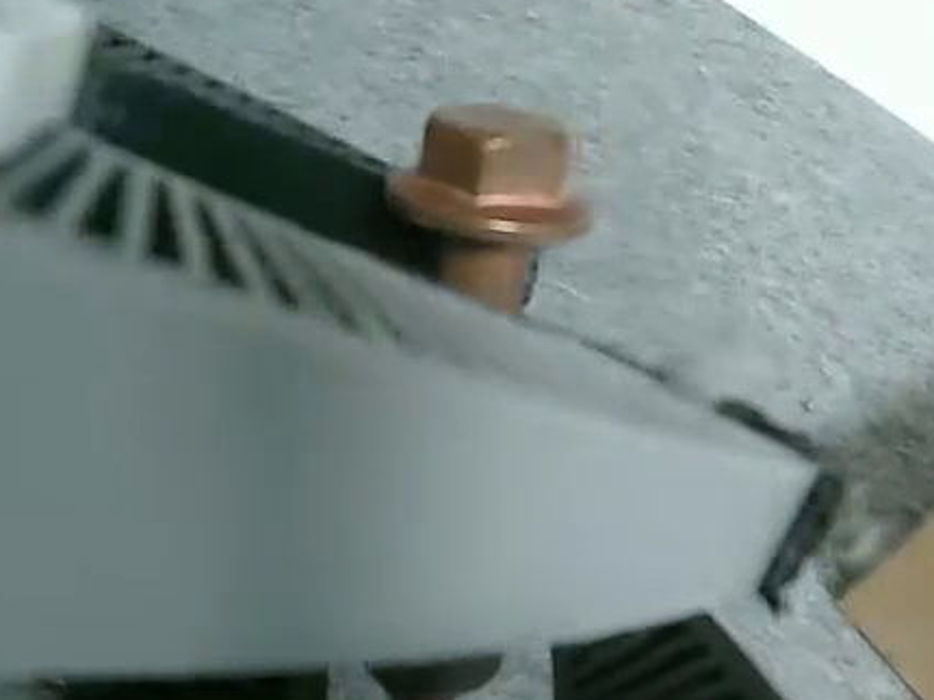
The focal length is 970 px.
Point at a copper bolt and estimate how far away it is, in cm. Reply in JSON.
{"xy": [488, 183], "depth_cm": 9.6}
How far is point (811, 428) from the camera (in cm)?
29.3
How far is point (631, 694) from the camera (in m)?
0.090
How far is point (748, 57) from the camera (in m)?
0.460
